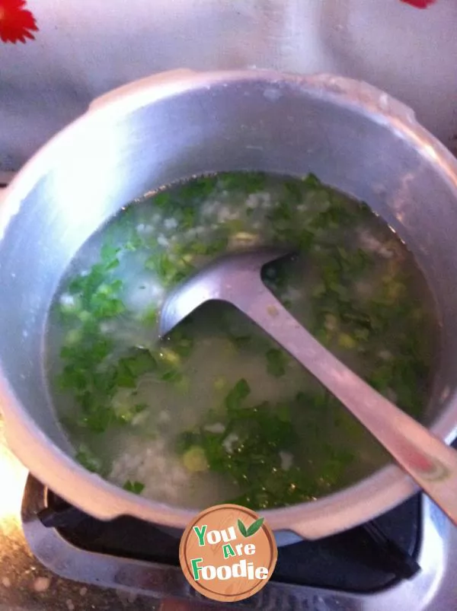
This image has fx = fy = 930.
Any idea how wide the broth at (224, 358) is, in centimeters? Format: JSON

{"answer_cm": 21.9}

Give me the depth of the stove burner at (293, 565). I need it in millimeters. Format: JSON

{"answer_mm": 468}

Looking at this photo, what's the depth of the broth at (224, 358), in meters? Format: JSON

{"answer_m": 0.524}

